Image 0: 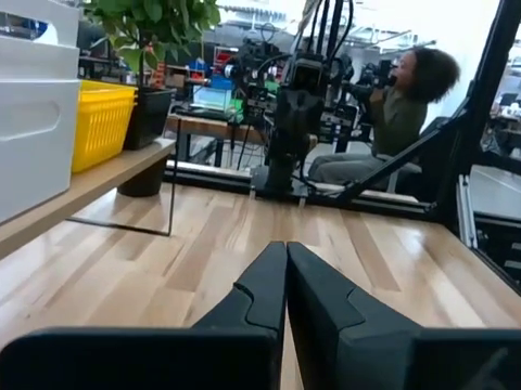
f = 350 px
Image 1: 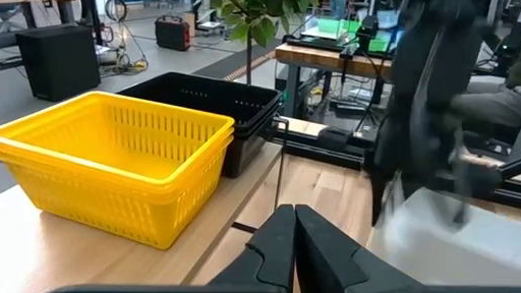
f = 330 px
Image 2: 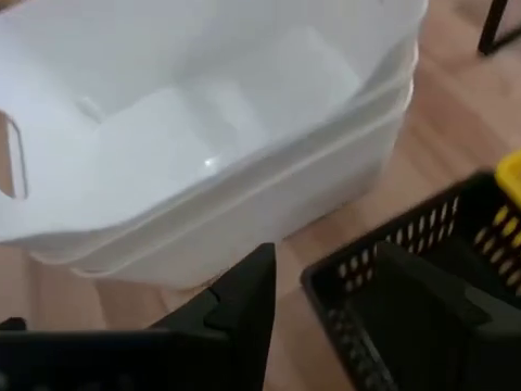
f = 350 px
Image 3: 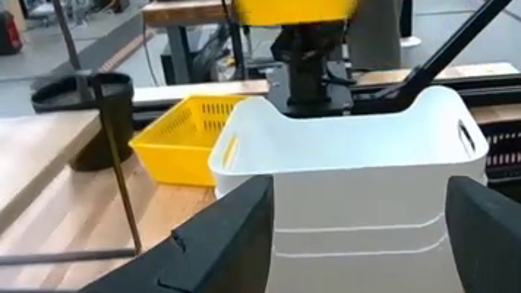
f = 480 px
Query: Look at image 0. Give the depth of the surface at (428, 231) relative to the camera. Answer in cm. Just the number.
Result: 71.5
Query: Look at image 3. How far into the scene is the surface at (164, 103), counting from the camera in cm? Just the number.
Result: 77.9
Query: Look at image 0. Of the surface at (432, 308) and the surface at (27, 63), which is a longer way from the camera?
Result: surface at (432, 308)
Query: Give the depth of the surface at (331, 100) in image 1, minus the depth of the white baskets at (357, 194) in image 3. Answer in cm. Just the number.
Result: 240.4
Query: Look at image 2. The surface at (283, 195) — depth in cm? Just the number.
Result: 18.3
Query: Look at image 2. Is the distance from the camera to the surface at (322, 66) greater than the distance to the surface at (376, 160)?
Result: Yes.
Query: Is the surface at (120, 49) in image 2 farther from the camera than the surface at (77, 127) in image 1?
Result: No.
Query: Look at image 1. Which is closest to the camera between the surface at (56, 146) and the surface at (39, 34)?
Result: surface at (56, 146)
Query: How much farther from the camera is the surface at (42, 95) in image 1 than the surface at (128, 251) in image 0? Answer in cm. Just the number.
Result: 262.0
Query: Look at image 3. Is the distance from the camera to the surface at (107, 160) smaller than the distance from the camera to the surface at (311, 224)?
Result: No.
